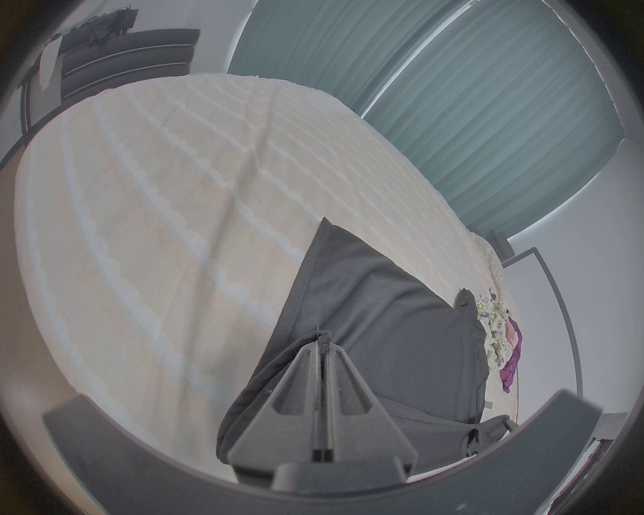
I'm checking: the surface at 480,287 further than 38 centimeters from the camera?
Yes.
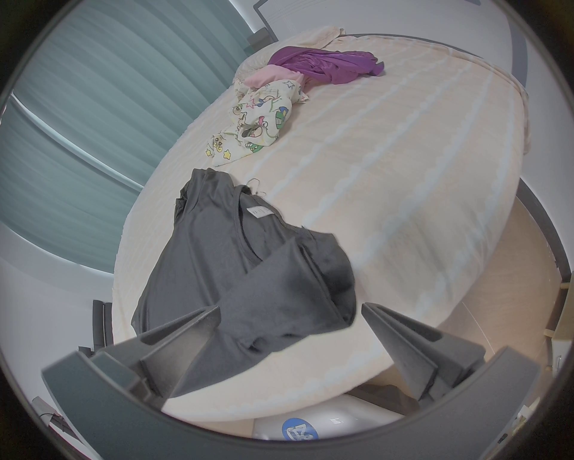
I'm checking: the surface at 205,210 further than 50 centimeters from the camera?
No.
